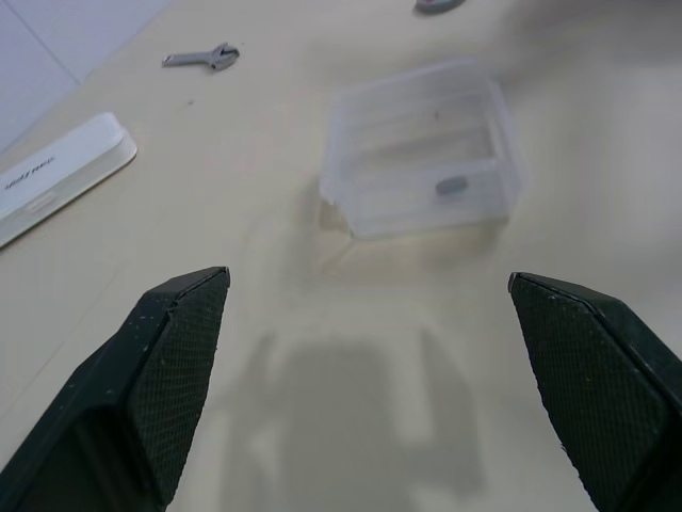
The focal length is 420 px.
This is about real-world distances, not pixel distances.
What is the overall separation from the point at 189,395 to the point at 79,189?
379 mm

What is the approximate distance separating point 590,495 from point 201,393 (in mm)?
73

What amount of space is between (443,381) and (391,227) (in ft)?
0.324

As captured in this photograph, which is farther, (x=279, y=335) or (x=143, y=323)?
(x=279, y=335)

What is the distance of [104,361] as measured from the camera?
62mm

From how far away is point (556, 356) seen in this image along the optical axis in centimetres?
8.1

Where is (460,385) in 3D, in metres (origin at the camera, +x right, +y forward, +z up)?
(0.053, 0.182, -0.056)

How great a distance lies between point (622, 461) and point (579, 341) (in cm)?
2.0

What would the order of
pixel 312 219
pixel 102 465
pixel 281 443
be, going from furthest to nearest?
pixel 312 219 > pixel 281 443 > pixel 102 465

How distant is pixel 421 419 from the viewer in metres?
0.180

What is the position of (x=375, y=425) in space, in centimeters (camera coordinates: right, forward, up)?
(1.6, 18.6, -7.5)

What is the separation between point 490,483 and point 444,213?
141mm

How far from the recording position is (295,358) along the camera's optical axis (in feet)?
0.730

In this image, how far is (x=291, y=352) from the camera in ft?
0.741

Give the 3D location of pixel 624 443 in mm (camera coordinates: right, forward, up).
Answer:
(44, 63, -29)

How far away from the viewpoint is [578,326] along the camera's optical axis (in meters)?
0.074

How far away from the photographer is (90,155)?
0.373 meters

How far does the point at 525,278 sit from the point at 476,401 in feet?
0.319

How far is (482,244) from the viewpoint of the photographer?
22.3cm

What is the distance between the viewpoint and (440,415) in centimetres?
17.8

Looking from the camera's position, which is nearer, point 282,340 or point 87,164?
point 282,340

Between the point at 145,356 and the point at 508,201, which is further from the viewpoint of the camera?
the point at 508,201

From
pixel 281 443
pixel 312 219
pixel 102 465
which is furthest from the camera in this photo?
pixel 312 219
